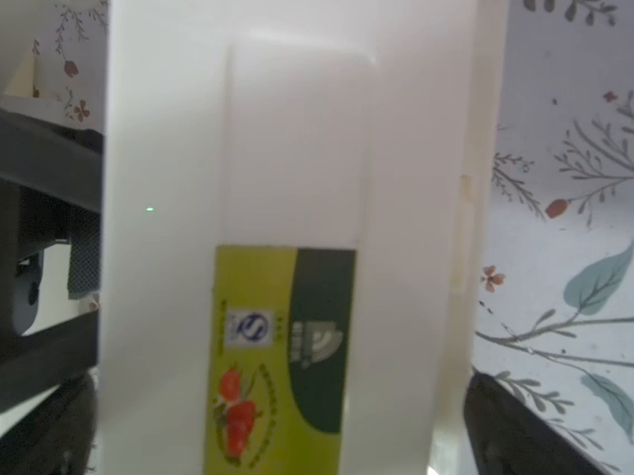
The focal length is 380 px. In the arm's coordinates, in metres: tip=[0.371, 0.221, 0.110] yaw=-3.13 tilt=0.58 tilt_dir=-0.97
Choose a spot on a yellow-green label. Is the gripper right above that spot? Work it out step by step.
Yellow-green label: pixel (284, 291)
Going straight down, the gripper lands at: (283, 397)
Gap right in the picture ≈ 0.006 m
Gap up in the picture ≈ 0.030 m
Picture right, in the arm's axes = (cos(yaw), sin(yaw)) = (cos(-3.13), sin(-3.13)) = (-1.000, -0.012)
Picture up, in the arm's axes = (-sin(yaw), cos(yaw)) = (0.012, -1.000)
Move = gap right × picture right + gap up × picture up = 0.006 × (-1.000, -0.012) + 0.030 × (0.012, -1.000) = (-0.006, -0.030) m
Goal = tip + move = (0.371, 0.221) + (-0.006, -0.030) = (0.365, 0.191) m
Length of the move = √((-0.006)² + (-0.030)²) = 0.031 m
Lined up (within 0.02 m)? 0.031 ≥ 0.02, so no
